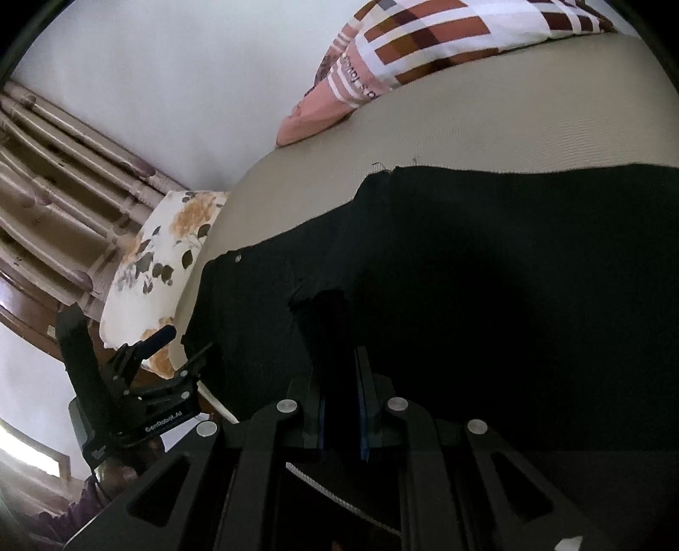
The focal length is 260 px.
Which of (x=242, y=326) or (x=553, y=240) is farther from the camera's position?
(x=242, y=326)

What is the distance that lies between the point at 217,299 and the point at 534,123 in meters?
0.396

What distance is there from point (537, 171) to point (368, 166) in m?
0.186

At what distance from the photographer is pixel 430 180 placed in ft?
0.581

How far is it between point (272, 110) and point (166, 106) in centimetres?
42.3

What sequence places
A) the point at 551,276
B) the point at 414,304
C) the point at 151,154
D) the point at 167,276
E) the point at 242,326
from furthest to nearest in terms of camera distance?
the point at 151,154
the point at 167,276
the point at 242,326
the point at 414,304
the point at 551,276

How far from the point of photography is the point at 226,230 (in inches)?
21.78

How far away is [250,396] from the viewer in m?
0.207

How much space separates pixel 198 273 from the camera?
22.51 inches

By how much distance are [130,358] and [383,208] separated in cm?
28.4

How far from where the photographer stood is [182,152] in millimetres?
824

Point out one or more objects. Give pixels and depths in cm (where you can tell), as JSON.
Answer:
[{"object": "frayed leg hem", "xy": [322, 296]}, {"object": "pants", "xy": [508, 276], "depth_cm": 12.0}, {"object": "curtain", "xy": [63, 190]}]

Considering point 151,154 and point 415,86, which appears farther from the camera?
point 151,154

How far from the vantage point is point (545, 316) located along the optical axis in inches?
3.86

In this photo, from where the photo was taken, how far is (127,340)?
1.963 ft

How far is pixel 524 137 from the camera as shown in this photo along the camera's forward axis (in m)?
0.146

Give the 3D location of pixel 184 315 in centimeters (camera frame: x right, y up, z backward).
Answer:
(-34.3, -6.2, -51.5)

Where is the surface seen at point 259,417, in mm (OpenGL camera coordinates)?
(-25, -42, -75)
